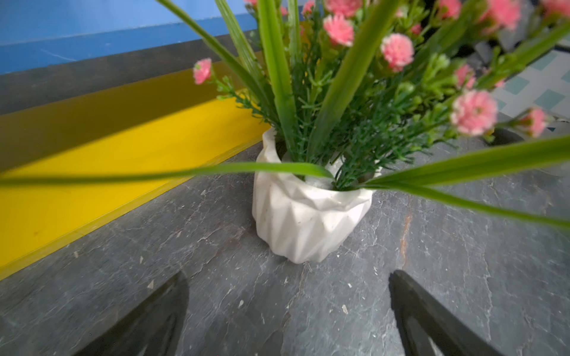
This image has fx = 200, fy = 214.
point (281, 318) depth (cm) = 16
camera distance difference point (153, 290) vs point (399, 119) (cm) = 8
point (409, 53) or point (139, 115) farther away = point (139, 115)
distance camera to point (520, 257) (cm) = 22
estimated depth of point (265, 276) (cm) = 18
